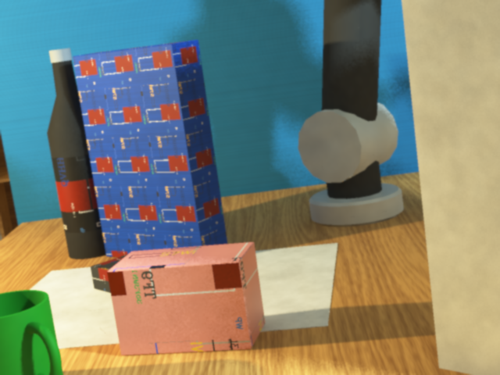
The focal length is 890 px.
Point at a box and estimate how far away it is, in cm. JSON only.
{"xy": [187, 299], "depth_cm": 85.1}
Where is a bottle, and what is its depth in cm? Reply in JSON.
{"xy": [73, 164], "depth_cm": 126.7}
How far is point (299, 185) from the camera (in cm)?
162.1
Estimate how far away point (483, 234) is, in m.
0.690
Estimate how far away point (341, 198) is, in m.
1.294
